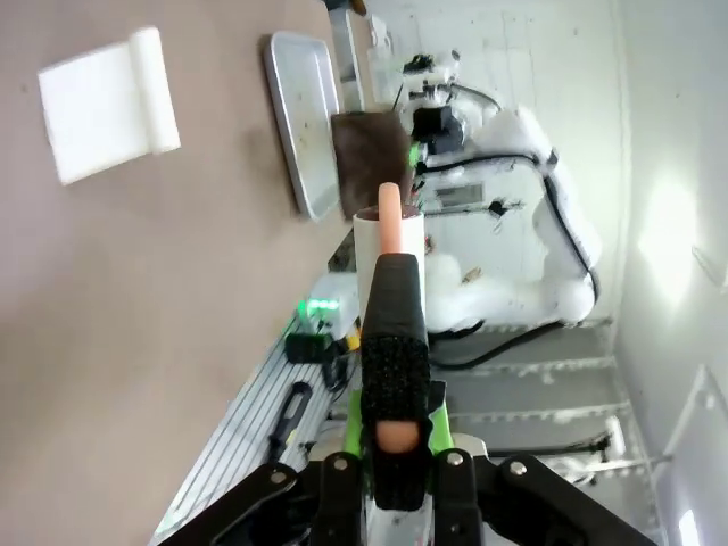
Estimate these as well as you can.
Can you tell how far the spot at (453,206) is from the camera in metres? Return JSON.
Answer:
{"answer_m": 2.64}
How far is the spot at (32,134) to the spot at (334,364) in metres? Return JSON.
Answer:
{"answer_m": 1.00}
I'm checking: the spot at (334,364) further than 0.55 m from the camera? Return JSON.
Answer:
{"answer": true}
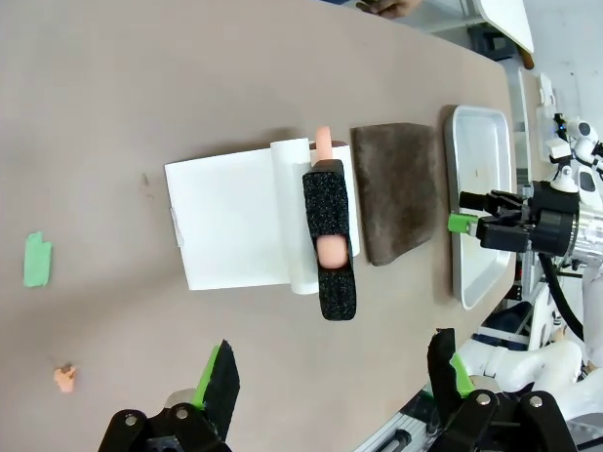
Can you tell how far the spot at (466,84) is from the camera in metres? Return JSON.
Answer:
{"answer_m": 0.58}
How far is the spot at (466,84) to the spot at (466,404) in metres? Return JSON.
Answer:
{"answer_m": 0.65}
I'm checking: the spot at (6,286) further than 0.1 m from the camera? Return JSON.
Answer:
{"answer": true}
